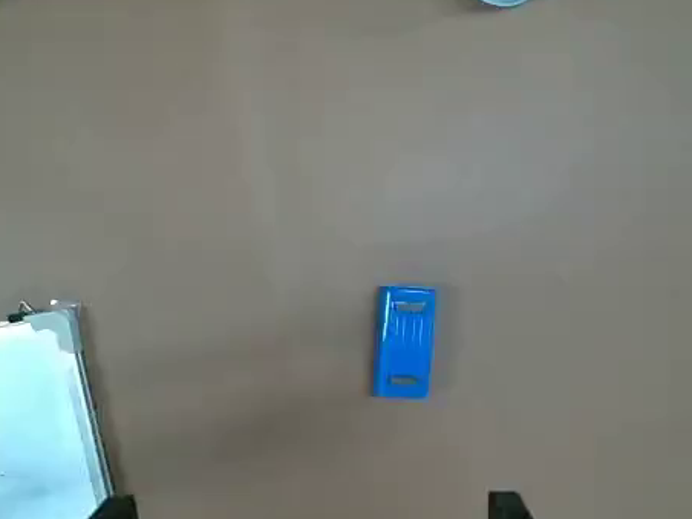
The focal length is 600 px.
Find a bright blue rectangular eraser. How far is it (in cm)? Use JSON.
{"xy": [404, 308], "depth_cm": 56.3}
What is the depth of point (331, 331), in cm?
60.5
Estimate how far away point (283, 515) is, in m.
0.620
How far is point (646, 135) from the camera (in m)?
0.584
